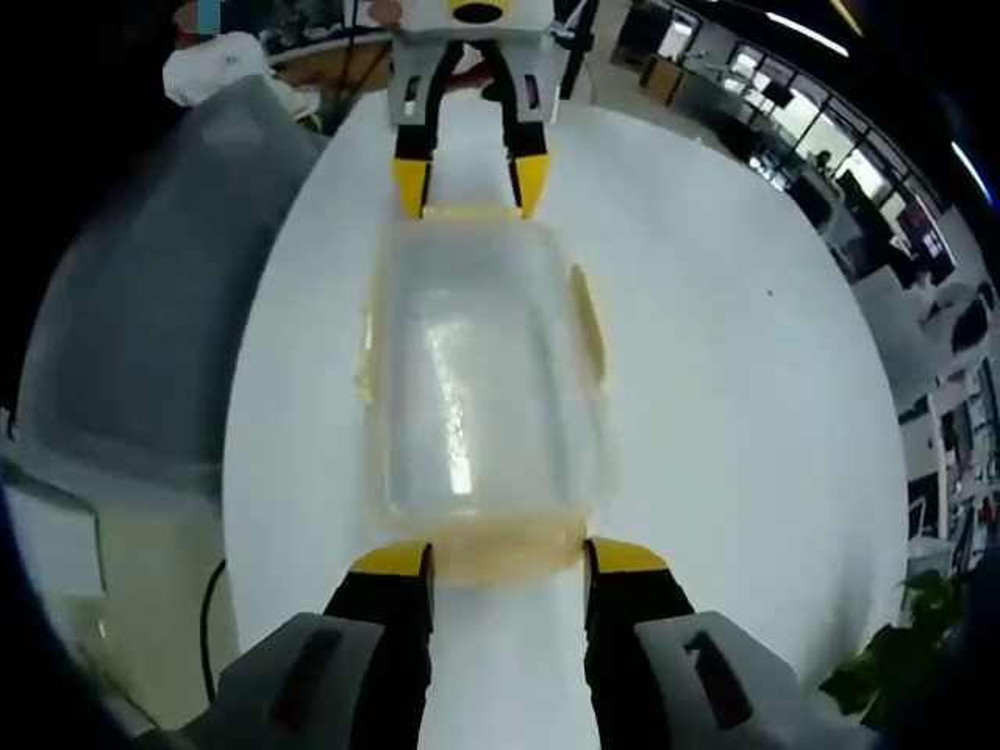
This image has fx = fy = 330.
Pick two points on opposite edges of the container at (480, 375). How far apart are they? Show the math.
Real span ≈ 16.5 cm
Edges: (365, 403), (602, 389)
Apparent span = √((602 − 365)² + (403 − 389)²) = 237 px
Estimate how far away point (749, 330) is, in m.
0.296
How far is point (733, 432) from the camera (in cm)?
24.2
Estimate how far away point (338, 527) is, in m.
0.173
